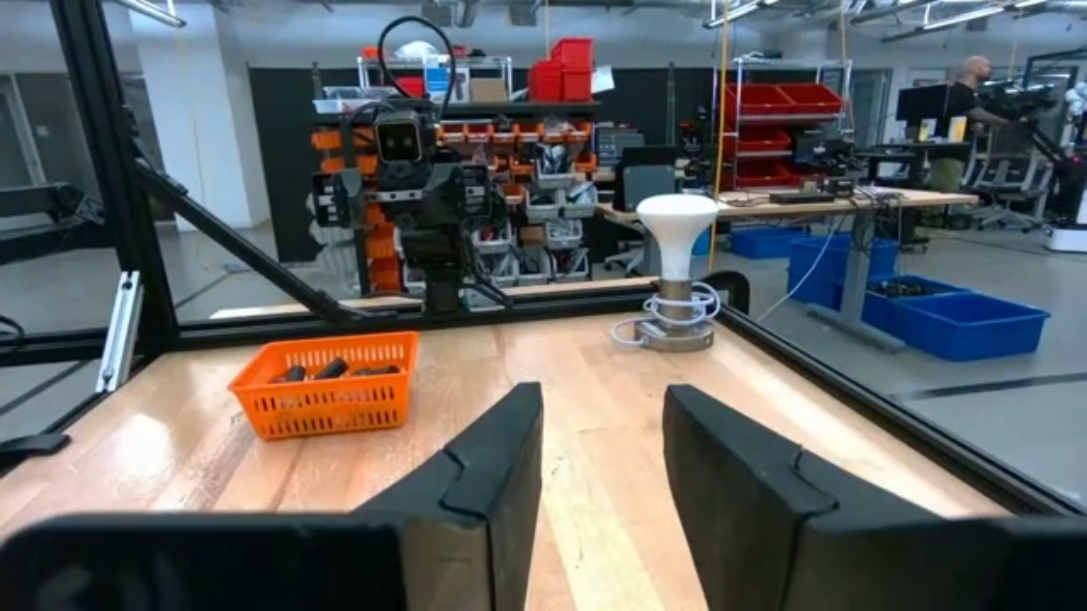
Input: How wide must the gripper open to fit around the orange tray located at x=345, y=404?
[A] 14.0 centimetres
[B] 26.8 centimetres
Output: [A]
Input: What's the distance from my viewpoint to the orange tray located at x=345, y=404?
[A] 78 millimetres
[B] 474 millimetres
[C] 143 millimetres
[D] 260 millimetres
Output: [B]
